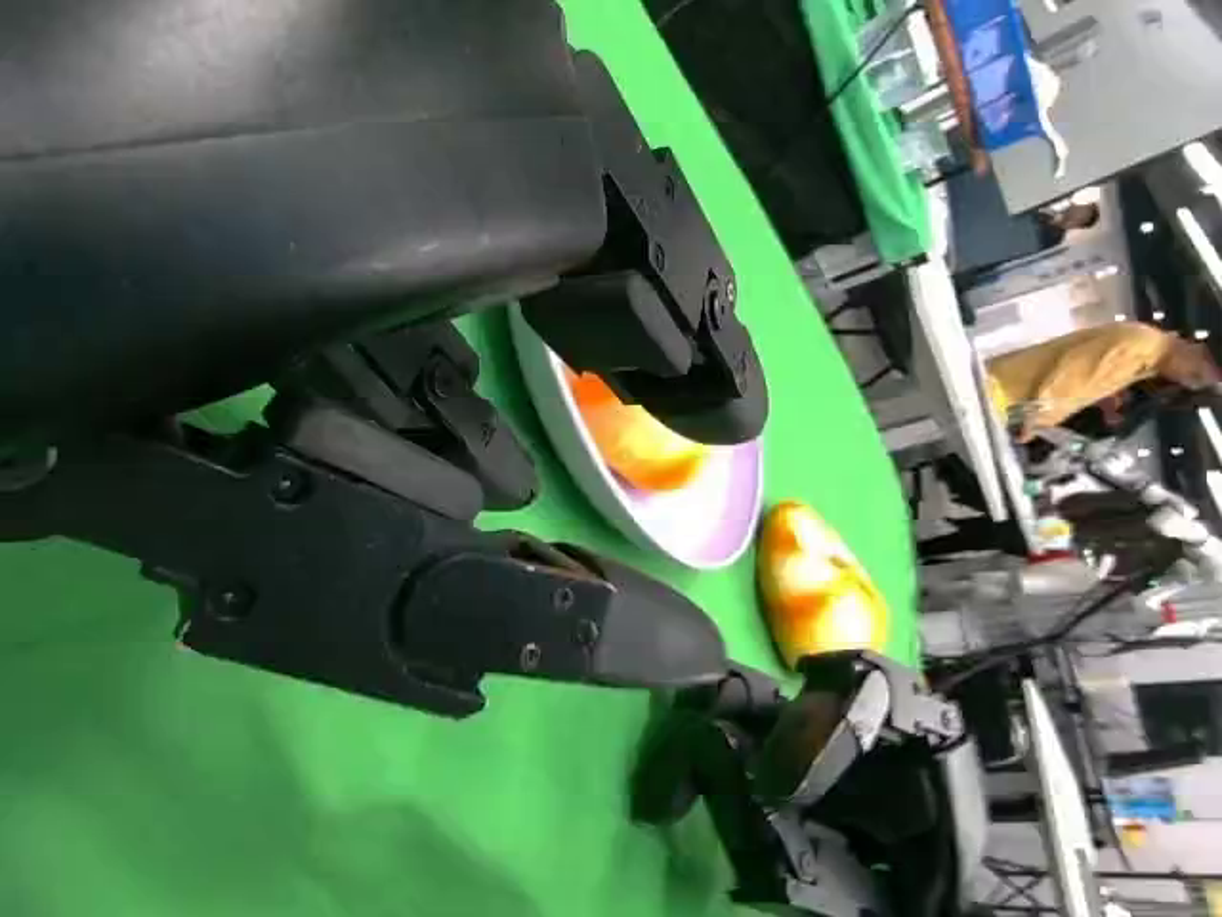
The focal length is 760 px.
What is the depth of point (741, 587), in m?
0.394
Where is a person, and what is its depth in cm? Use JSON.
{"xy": [1096, 362], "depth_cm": 274.5}
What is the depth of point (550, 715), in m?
0.238
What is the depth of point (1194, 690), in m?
2.710
